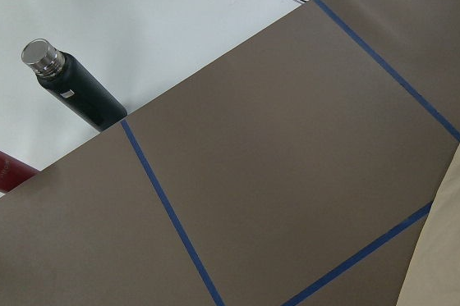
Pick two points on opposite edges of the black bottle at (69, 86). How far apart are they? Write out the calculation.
Real size ≈ 6.8 cm
Edge pixels: (58, 98), (86, 70)
Apparent size = sqrt((86 - 58)^2 + (98 - 70)^2) = 40 px
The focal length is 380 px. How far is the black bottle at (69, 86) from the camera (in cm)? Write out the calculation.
Distance = focal length * real size / apparent size = 380 * 6.8 / 40 = 64.6 cm
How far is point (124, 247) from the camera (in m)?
0.567
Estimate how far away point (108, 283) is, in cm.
55.0
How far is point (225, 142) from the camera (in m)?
0.602
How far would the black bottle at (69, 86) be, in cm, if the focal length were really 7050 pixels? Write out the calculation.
Distance = focal length * real size / apparent size = 7050 * 6.8 / 40 = 1198.5 cm
